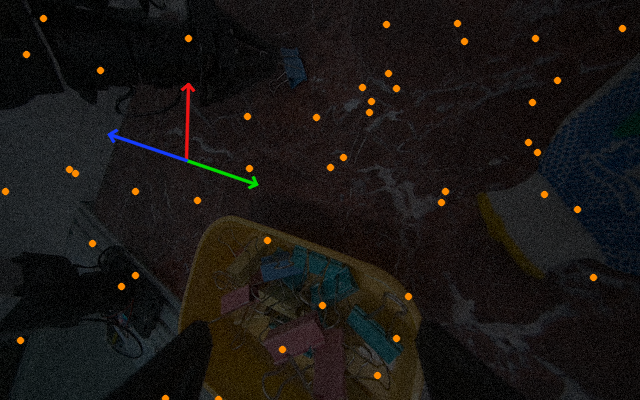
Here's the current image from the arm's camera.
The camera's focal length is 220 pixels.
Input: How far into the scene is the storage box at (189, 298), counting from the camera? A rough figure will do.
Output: About 26 cm
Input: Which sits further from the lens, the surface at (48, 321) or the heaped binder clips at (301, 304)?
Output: The surface at (48, 321)
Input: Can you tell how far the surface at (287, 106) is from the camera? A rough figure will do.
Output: About 32 cm
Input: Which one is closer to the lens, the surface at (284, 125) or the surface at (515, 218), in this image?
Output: The surface at (515, 218)
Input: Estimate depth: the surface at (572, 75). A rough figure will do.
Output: About 19 cm
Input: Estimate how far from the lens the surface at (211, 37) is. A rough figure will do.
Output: About 22 cm
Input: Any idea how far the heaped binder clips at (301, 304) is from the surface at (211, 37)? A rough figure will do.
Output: About 27 cm
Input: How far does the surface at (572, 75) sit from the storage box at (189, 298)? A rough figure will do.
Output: About 42 cm
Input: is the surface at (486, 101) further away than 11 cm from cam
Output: Yep
